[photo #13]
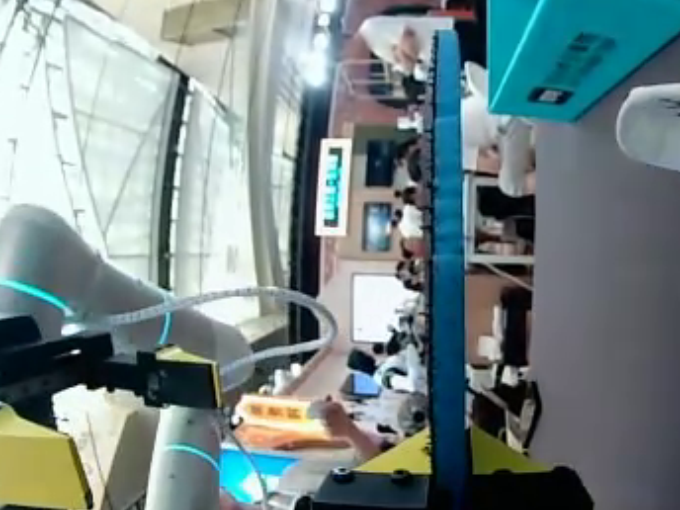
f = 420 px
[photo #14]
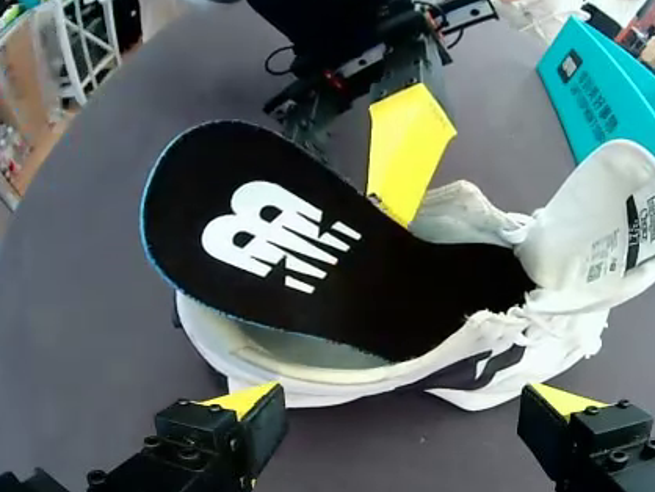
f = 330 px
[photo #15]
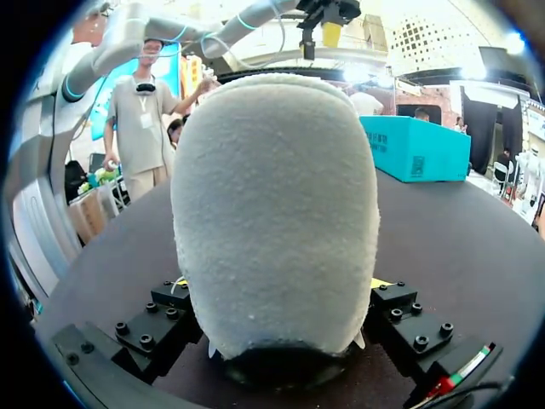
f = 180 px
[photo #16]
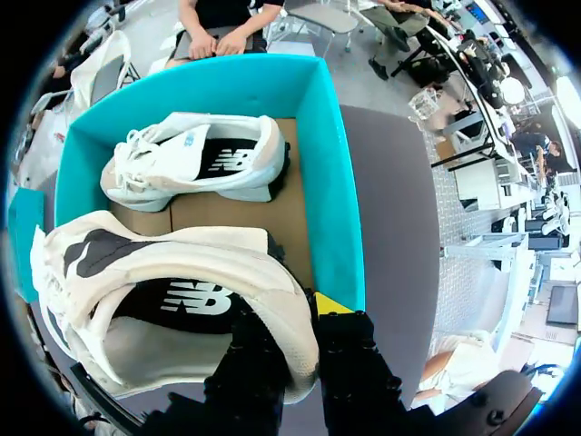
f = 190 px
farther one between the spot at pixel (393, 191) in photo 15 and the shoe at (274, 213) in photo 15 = the spot at pixel (393, 191) in photo 15
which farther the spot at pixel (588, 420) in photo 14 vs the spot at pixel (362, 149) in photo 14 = the spot at pixel (362, 149) in photo 14
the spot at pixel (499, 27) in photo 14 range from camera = 0.6 m
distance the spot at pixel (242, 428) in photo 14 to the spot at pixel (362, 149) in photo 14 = 0.3 m
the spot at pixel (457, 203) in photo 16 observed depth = 1.5 m
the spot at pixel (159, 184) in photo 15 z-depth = 0.5 m
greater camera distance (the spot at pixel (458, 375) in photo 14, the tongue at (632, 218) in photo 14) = the spot at pixel (458, 375) in photo 14
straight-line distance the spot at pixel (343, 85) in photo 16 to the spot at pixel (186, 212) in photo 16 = 1.5 m
